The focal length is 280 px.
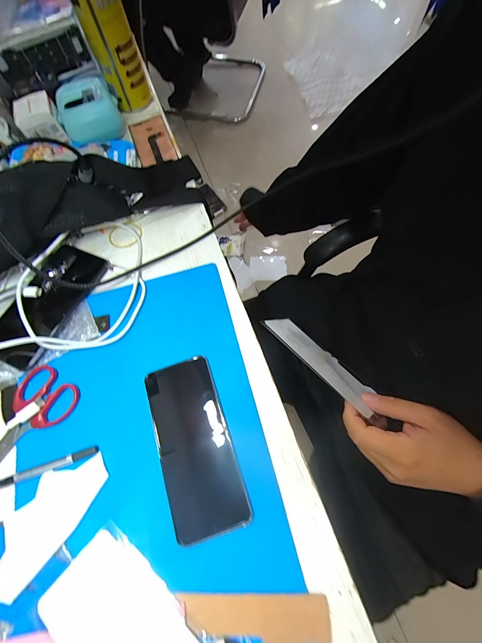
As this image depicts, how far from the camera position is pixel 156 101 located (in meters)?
0.485

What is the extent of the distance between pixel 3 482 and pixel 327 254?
0.545 m

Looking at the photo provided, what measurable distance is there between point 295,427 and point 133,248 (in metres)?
0.428

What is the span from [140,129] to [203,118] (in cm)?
163.0

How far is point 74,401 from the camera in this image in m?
0.304

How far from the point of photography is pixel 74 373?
31.5 centimetres

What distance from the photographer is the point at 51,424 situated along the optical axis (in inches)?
11.74

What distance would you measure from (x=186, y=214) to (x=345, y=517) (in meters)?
0.539

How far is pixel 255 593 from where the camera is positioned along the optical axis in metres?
0.239

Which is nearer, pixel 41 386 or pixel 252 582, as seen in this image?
pixel 252 582

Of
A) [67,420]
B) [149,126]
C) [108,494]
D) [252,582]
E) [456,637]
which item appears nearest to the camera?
[252,582]

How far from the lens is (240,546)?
0.845 feet

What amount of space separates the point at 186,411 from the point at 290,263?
110.8cm

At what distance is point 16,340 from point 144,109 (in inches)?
17.51

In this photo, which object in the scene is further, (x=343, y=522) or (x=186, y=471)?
(x=343, y=522)

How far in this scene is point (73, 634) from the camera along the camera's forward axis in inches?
8.71

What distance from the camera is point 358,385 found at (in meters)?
0.339

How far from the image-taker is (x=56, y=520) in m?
0.262

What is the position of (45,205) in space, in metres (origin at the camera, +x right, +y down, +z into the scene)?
(-0.216, -0.128, 0.312)

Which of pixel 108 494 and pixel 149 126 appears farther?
pixel 149 126

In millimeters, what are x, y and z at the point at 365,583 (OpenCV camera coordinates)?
(184, 389, 419)

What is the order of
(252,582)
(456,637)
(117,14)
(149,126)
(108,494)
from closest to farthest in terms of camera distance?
(252,582) → (108,494) → (117,14) → (149,126) → (456,637)

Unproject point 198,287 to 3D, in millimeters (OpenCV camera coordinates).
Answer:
(-53, -43, 357)
